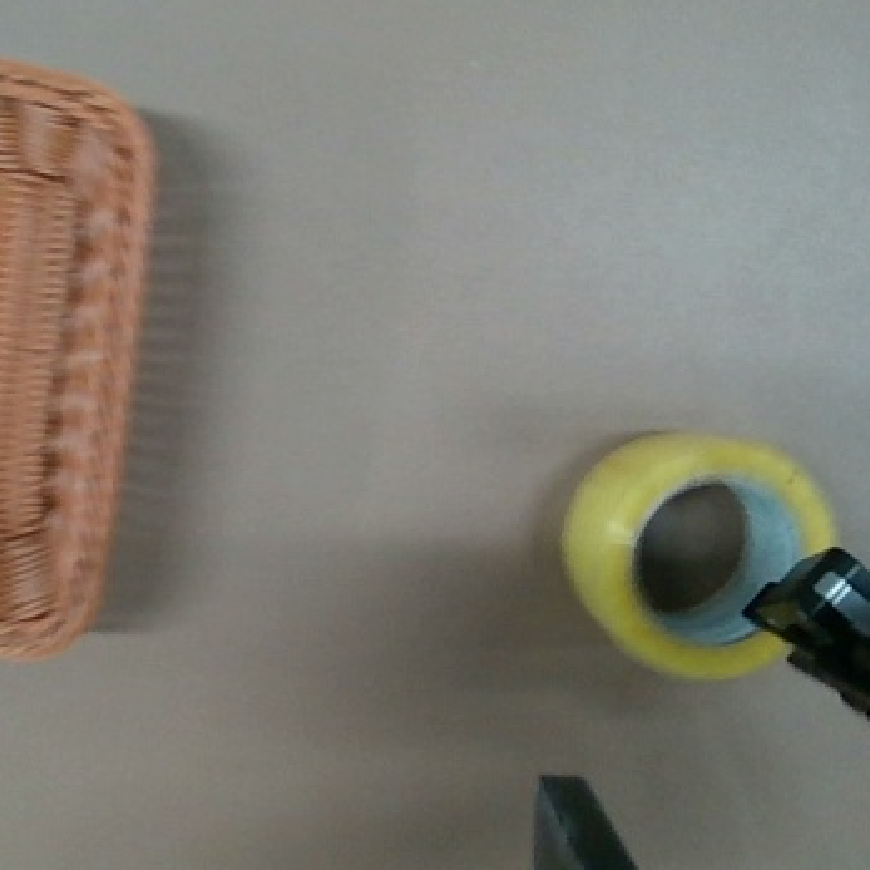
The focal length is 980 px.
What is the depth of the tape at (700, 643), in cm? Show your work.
Physical span ≈ 11.0 cm
Edge pixels: (641, 660), (738, 442)
Apparent span = √((738 - 641)² + (660 - 442)²) = 239 px
Depth = focal length × physical span / apparent span = 980 × 11.0 / 239 = 45.1 cm
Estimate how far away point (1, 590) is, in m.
0.449
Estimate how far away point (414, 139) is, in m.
0.448
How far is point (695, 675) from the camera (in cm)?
45.6
